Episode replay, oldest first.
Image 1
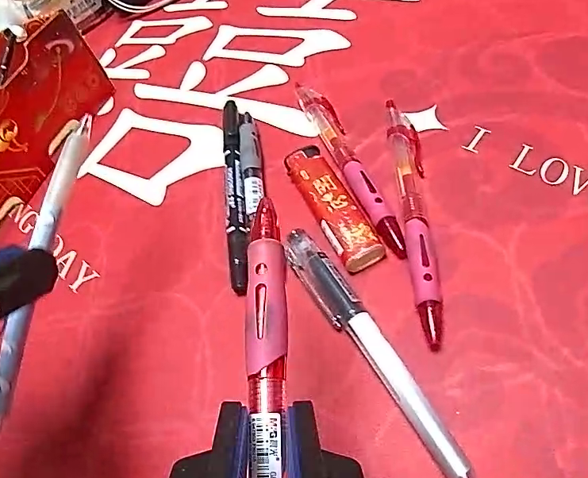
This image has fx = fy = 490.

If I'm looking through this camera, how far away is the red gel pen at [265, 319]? 12.9 centimeters.
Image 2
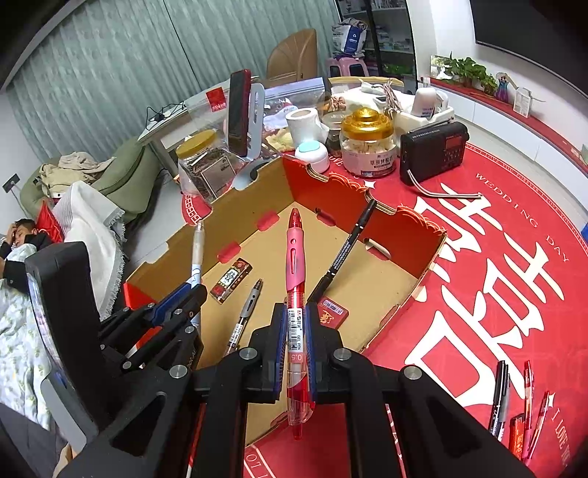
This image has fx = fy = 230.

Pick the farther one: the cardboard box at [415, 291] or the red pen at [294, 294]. The cardboard box.
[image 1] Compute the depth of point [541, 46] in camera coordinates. 26.9 centimeters.
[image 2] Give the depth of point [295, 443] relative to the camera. 16.7 centimeters.
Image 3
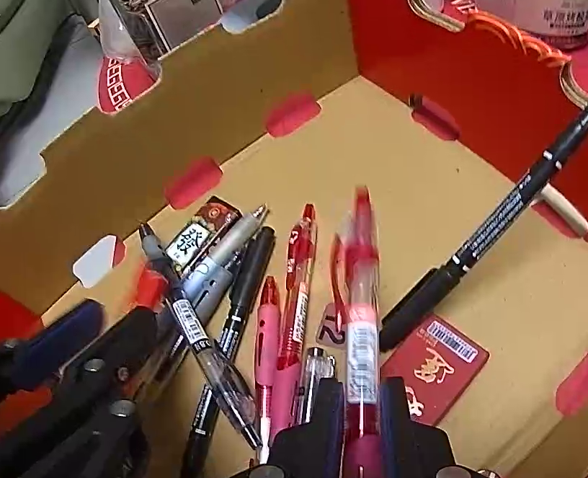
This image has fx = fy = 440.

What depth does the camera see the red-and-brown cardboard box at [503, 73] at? 18.0 centimeters.
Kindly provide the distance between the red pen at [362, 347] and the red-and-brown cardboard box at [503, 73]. 14.5 centimeters.
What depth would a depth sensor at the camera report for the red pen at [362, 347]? 12.3 centimeters.
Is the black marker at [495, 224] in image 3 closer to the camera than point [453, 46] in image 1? Yes.
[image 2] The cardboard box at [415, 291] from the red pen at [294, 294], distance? 10.9 centimeters.
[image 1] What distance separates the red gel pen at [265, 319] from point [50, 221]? 10.9 centimeters.
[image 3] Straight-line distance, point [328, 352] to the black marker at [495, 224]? 9.4 centimeters.
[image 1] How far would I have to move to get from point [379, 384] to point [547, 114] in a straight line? 17.1 centimeters.
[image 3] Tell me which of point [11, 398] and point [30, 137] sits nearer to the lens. Point [11, 398].
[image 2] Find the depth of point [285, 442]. 16.9 centimeters.
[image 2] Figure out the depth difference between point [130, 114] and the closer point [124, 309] 118.7 centimeters.
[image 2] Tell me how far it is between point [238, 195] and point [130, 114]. 208.5 centimeters.
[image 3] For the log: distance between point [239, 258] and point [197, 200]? 6.2 centimeters.
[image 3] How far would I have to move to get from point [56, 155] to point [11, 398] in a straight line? 12.4 centimeters.
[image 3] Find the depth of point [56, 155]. 21.0 centimeters.
